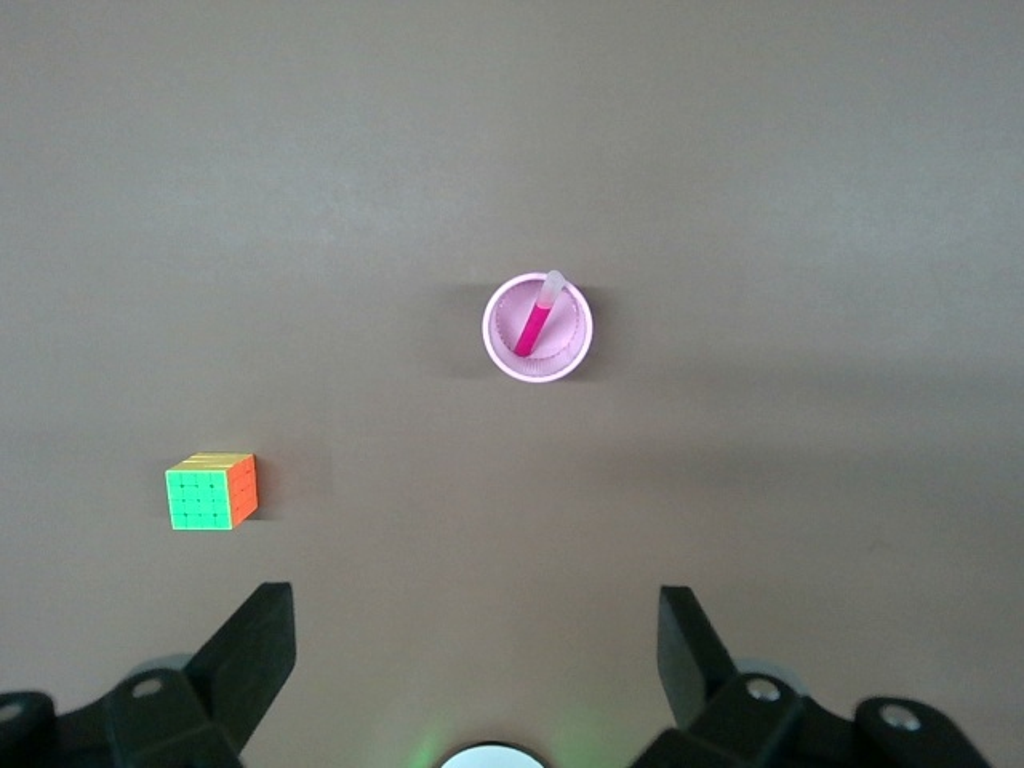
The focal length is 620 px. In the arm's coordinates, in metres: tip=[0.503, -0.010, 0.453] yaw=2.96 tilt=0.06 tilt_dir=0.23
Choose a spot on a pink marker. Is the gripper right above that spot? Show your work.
Pink marker: pixel (552, 287)
Spot straight below the gripper: (530, 401)
Error right in the image: about 0.022 m
Error up in the image: about 0.107 m
Image right, in the arm's axes = (cos(yaw), sin(yaw)) = (cos(2.96), sin(2.96)) = (-0.984, 0.181)
Image up, in the arm's axes = (-sin(yaw), cos(yaw)) = (-0.181, -0.984)
Move = error right * image right + error up * image up = 0.022 * (-0.984, 0.181) + 0.107 * (-0.181, -0.984) = (-0.041, -0.101) m
Goal = tip + move = (0.503, -0.010) + (-0.041, -0.101) = (0.462, -0.111) m
Length of the move = sqrt((-0.041)^2 + (-0.101)^2) = 0.109 m
Lined up (within 0.02 m)? 0.109 >= 0.02, so no
